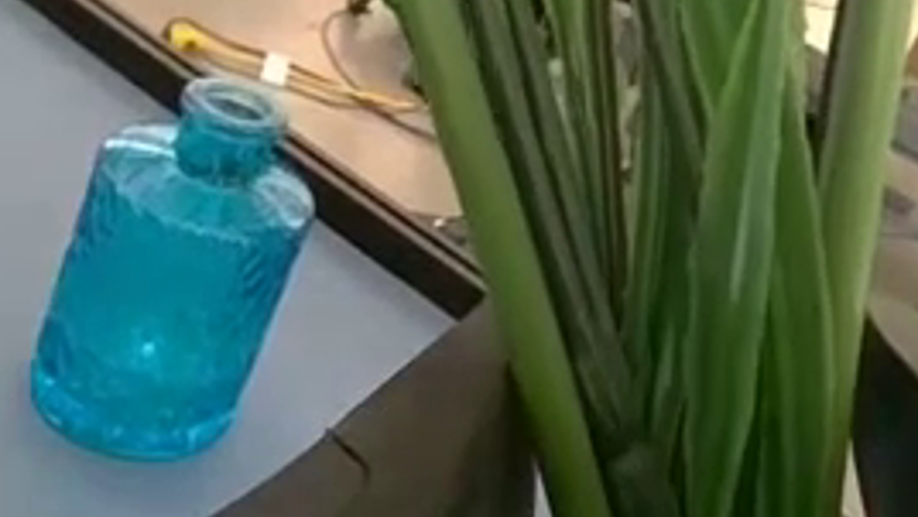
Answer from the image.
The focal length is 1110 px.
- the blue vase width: 6.0cm
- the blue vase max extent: 11.7cm
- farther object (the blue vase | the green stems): The blue vase
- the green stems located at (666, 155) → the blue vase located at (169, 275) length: 25.1cm
